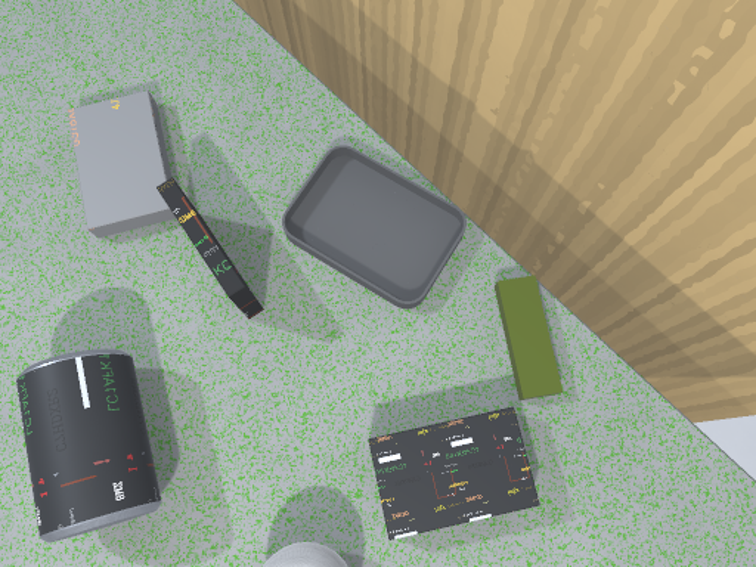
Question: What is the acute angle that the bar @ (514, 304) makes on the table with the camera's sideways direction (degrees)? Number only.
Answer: 81

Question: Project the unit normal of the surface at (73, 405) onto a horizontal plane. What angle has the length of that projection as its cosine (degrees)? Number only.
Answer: 76

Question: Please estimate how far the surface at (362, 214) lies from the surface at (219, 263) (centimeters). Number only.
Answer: 13.1

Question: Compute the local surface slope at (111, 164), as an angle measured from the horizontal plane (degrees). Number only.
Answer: 0

